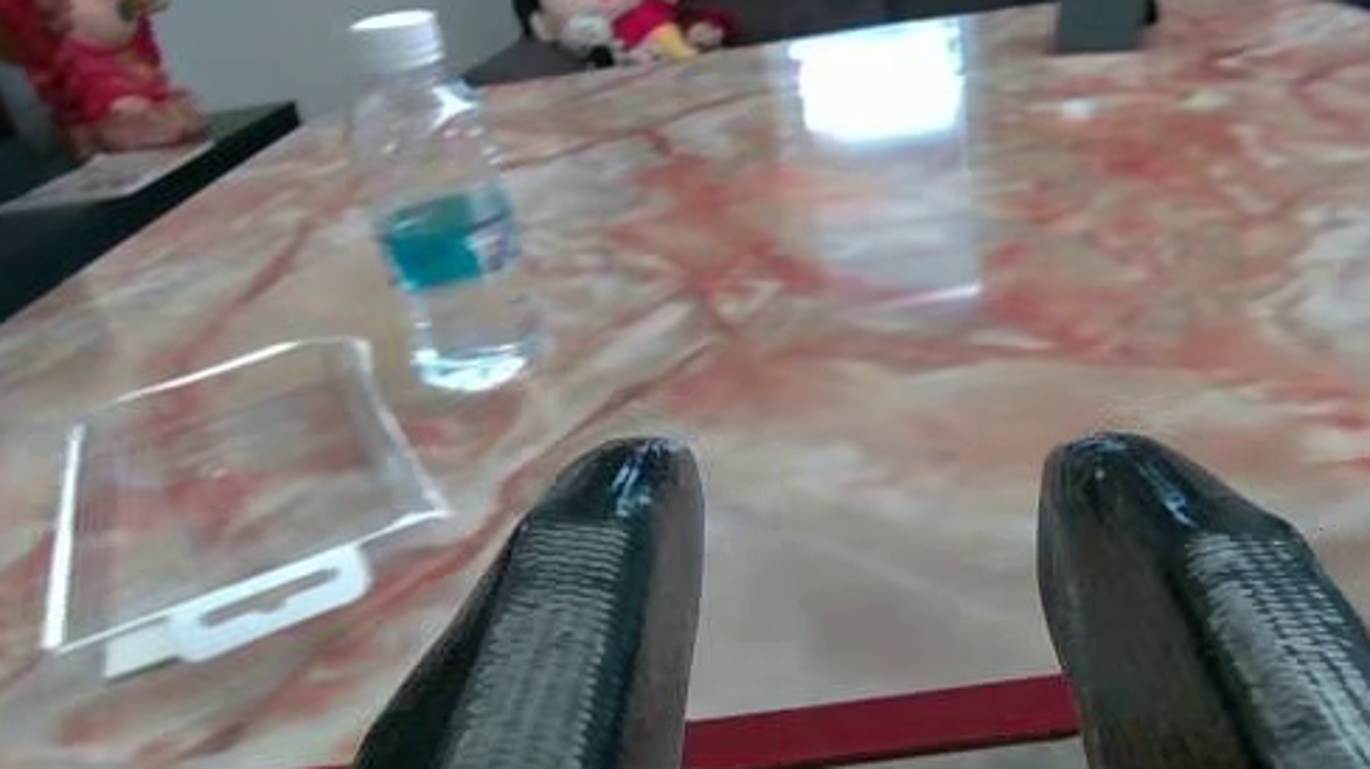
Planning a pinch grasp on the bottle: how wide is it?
0.049 meters
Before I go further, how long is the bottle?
0.141 meters
